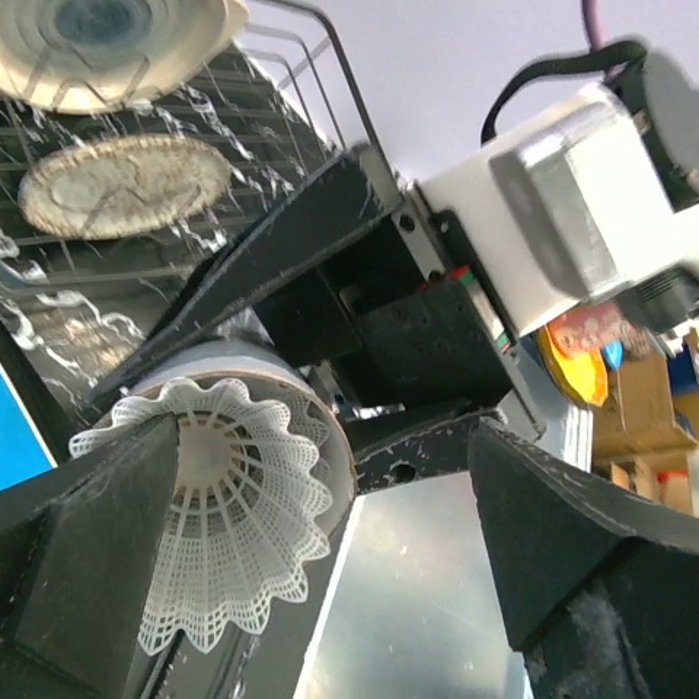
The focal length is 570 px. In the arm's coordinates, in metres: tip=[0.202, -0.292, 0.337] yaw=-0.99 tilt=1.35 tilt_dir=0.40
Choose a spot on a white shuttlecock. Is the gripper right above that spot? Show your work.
White shuttlecock: at (232, 510)
Where the gripper would land: (321, 428)
Error right in the image ≈ -0.009 m
Error up in the image ≈ -0.019 m
Image right, in the arm's axes = (cos(yaw), sin(yaw)) = (cos(-0.99), sin(-0.99)) = (0.549, -0.836)
Image up, in the arm's axes = (-sin(yaw), cos(yaw)) = (0.836, 0.549)
Move = error right × image right + error up × image up = -0.009 × (0.549, -0.836) + (-0.019) × (0.836, 0.549) = (-0.021, -0.003) m
Goal = tip + move = (0.202, -0.292) + (-0.021, -0.003) = (0.181, -0.295) m
Length of the move = √((-0.021)² + (-0.003)²) = 0.021 m
Lined up (within 0.02 m)? 0.021 ≥ 0.02, so no
